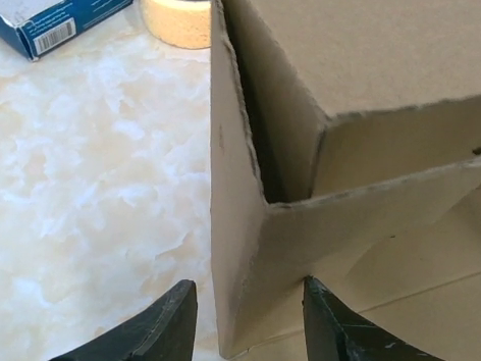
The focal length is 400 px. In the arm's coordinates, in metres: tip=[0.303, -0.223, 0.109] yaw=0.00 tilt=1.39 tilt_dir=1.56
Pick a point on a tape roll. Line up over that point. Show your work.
Tape roll: pixel (175, 16)
Where the gripper would land: (243, 313)
Offset right in the picture ≈ -0.055 m
Offset up in the picture ≈ 0.255 m
Picture right, in the arm's axes = (cos(yaw), sin(yaw)) = (cos(0.00), sin(0.00)) = (1.000, 0.000)
Picture up, in the arm's axes = (-sin(yaw), cos(yaw)) = (0.000, 1.000)
Move = offset right * picture right + offset up * picture up = -0.055 * (1.000, 0.000) + 0.255 * (0.000, 1.000) = (-0.055, 0.255) m
Target = tip + move = (0.303, -0.223) + (-0.055, 0.255) = (0.248, 0.032) m
Distance to move = sqrt((-0.055)^2 + 0.255^2) = 0.261 m
Already lined up (within 0.02 m)? 0.261 >= 0.02, so no
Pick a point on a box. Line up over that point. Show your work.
Box: pixel (35, 21)
Where the gripper would land: (243, 313)
Offset right in the picture ≈ -0.160 m
Offset up in the picture ≈ 0.234 m
Picture right, in the arm's axes = (cos(yaw), sin(yaw)) = (cos(0.00), sin(0.00)) = (1.000, 0.000)
Picture up, in the arm's axes = (-sin(yaw), cos(yaw)) = (0.000, 1.000)
Move = offset right * picture right + offset up * picture up = -0.160 * (1.000, 0.000) + 0.234 * (0.000, 1.000) = (-0.160, 0.234) m
Target = tip + move = (0.303, -0.223) + (-0.160, 0.234) = (0.143, 0.011) m
Distance to move = sqrt((-0.160)^2 + 0.234^2) = 0.283 m
Already lined up (within 0.02 m)? 0.283 >= 0.02, so no
